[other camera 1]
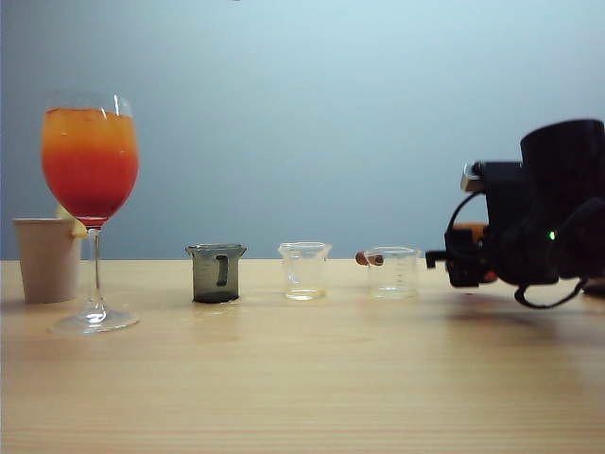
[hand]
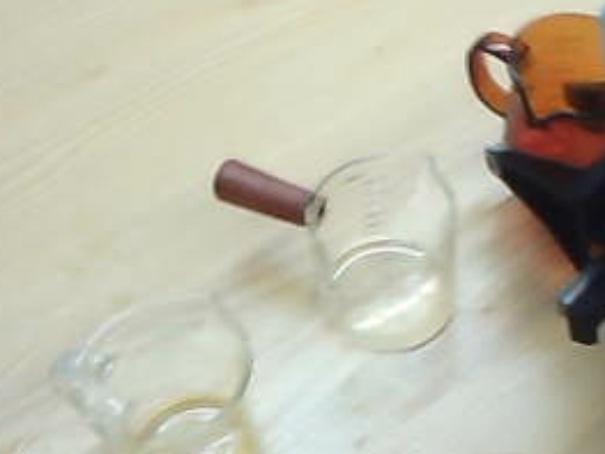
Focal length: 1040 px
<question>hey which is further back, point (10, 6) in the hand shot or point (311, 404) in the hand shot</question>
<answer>Point (10, 6) in the hand shot.</answer>
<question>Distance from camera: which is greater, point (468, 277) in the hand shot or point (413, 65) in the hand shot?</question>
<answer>Point (413, 65) in the hand shot.</answer>
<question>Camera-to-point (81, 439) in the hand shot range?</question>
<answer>Approximately 17 inches.</answer>
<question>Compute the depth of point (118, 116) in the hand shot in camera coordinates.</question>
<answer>Approximately 22 inches.</answer>
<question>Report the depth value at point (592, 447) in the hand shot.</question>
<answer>Approximately 16 inches.</answer>
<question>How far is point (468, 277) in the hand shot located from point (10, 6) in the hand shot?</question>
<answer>Approximately 12 inches.</answer>
